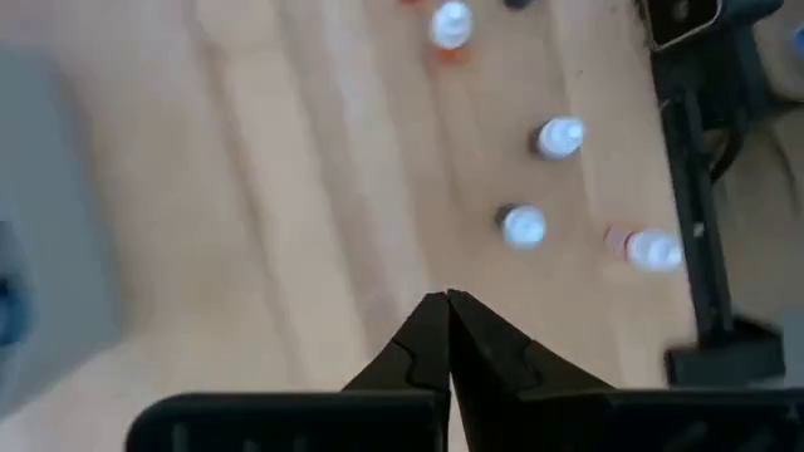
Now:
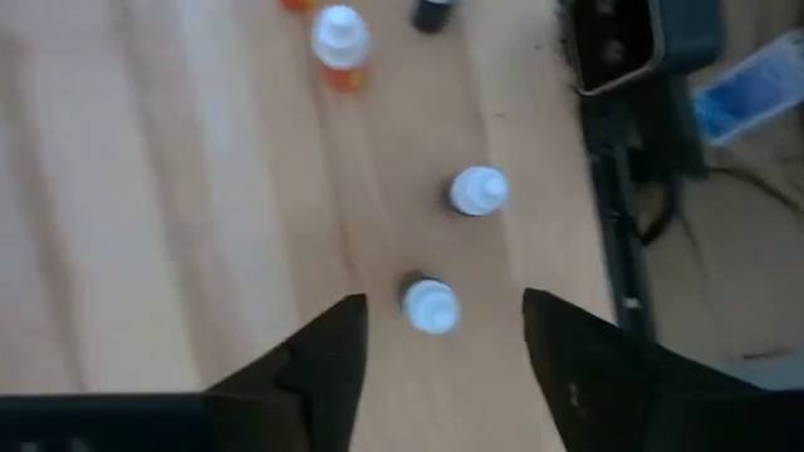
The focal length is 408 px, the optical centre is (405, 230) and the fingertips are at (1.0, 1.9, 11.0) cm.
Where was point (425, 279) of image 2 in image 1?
[519, 205]
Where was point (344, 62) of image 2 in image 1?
[455, 42]
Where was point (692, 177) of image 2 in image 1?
[750, 117]
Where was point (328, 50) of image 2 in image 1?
[444, 36]
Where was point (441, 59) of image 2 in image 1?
[530, 30]
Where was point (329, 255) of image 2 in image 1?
[442, 195]
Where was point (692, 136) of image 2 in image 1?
[756, 77]
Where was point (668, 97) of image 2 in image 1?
[733, 46]
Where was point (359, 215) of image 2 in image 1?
[464, 162]
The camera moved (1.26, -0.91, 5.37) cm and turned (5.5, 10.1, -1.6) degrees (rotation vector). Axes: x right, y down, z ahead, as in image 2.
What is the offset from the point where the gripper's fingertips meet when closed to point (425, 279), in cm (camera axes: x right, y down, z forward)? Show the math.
Match in image 1: (519, 205)
Lens distortion: small
Without the rotation = (519, 205) rotated by (-5.5, -10.1, 1.6) degrees = (444, 247)
Shift in y = 247 − 279 = -32 px
Pixels from centre = 247 − 230 = 17 px
Depth = (focal length × move down − pixels from centre × move ahead) ÷ shift = (408 × (-0.91) − 17 × 5.37) ÷ (-32) = (-371.28 − 91.29) ÷ (-32) = -462.57 ÷ (-32) = 14.5 cm
Right of the camera = (x − centre x) × depth ÷ focal length = (425 − 405) × 14.5 ÷ 408 = 0.7 cm
Down from the camera = (y − centre y) × depth ÷ focal length = (279 − 230) × 14.5 ÷ 408 = 1.7 cm
Offset = (right, down, depth) − fingertips = (0.7, 1.7, 14.5) − (1.0, 1.9, 11.0) = (-0.3, -0.2, 3.5) cm
Between the fingers? no
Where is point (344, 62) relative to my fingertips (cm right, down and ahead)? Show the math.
Match in image 1: (455, 42)
Lens distortion: small
Without the rotation = (455, 42) rotated by (-5.5, -10.1, 1.6) degrees = (387, 89)
Shift in x = 387 − 344 = 43 px
Pixels from centre = 387 − 405 = -18 px
Depth = (focal length × move right − pixels from centre × move ahead) ÷ shift = (408 × 1.26 − (-18) × 5.37) ÷ 43 = (514.08 − (-96.66)) ÷ 43 = 610.74 ÷ 43 = 14.2 cm
Right of the camera = (x − centre x) × depth ÷ focal length = (344 − 405) × 14.2 ÷ 408 = -2.1 cm
Down from the camera = (y − centre y) × depth ÷ focal length = (62 − 230) × 14.2 ÷ 408 = -5.8 cm
Offset = (right, down, depth) − fingertips = (-2.1, -5.8, 14.2) − (1.0, 1.9, 11.0) = (-3.1, -7.7, 3.2) cm
Between the fingers? no
